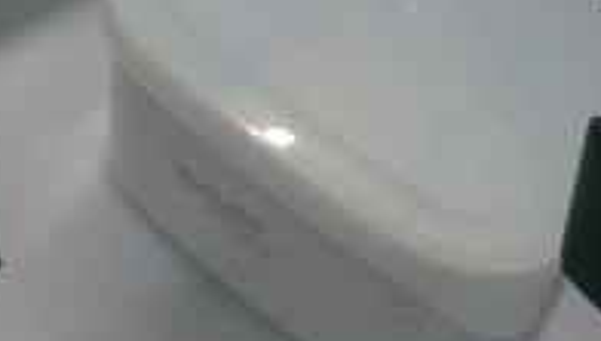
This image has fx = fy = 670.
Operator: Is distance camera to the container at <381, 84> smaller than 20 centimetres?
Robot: yes
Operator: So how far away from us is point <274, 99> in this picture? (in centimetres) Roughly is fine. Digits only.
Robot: 13
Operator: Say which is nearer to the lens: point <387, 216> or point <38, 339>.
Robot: point <387, 216>
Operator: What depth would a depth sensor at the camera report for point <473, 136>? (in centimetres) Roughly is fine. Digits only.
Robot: 14
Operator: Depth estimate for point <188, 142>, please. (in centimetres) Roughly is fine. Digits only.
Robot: 14
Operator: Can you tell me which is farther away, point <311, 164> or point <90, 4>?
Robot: point <90, 4>
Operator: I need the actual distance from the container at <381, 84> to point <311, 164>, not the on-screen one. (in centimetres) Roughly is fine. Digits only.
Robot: 3
